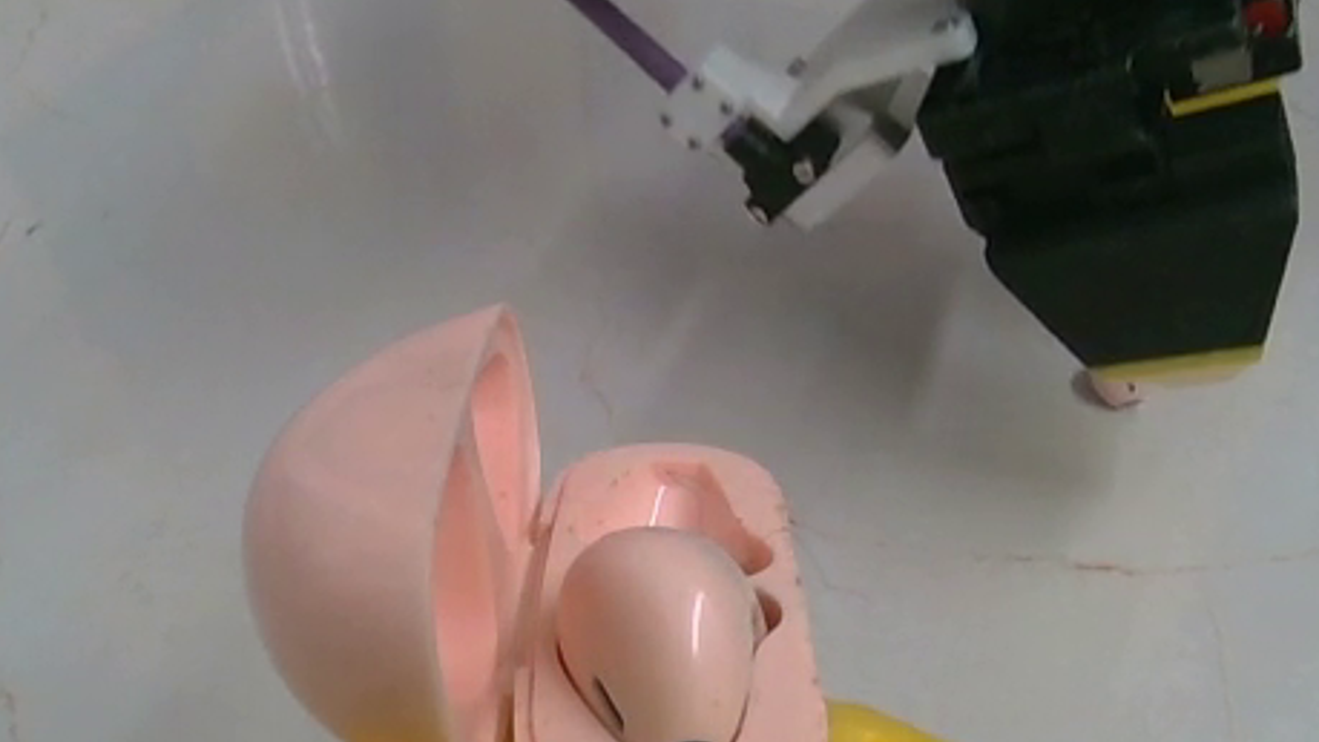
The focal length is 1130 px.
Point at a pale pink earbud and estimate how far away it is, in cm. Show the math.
Position in the image: (659, 619)
Edge pixels: (556, 622), (750, 666)
Span in the image = √((750 - 556)² + (666 - 622)²) = 199 px
True span ≈ 1.3 cm
Distance from the camera = focal length × true span / span in the image = 1130 × 1.3 / 199 = 7.4 cm
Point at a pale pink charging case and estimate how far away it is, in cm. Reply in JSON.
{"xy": [409, 553], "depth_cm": 6.7}
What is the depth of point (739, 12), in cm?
48.6
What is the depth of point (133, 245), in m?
0.381
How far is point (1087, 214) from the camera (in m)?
0.233
